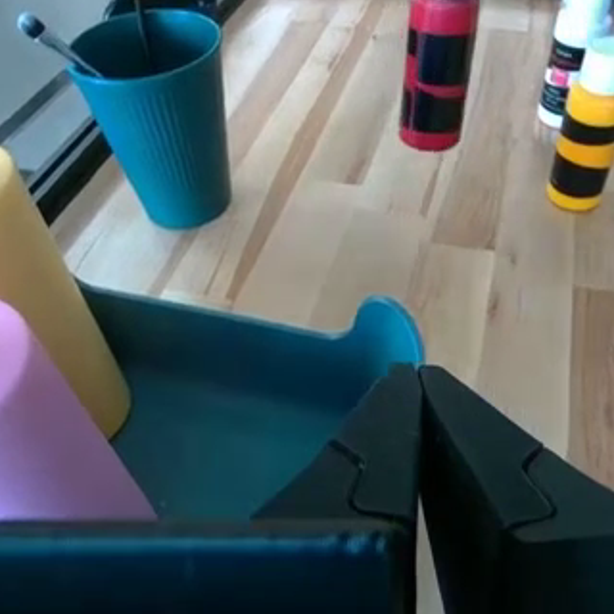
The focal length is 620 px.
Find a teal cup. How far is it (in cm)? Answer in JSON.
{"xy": [154, 98], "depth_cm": 30.7}
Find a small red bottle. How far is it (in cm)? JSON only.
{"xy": [444, 10], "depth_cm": 28.6}
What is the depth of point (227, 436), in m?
0.282
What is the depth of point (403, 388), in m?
0.093
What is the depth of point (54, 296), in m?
0.227
